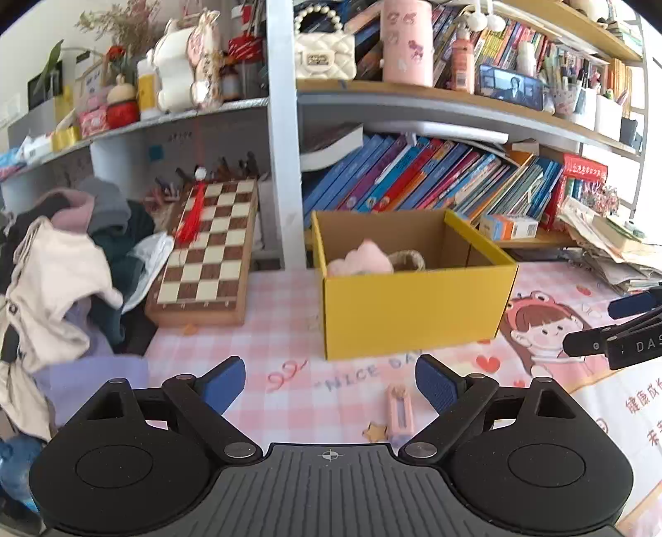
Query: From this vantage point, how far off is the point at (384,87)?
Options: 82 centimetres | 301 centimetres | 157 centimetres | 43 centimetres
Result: 43 centimetres
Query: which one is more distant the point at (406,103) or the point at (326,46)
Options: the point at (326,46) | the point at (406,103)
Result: the point at (406,103)
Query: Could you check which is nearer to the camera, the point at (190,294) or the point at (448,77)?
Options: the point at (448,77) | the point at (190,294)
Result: the point at (190,294)
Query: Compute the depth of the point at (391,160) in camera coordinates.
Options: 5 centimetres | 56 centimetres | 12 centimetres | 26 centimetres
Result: 56 centimetres
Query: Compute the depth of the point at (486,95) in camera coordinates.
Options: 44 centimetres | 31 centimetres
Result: 44 centimetres
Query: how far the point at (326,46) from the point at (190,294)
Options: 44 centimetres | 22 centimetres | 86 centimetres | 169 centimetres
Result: 44 centimetres
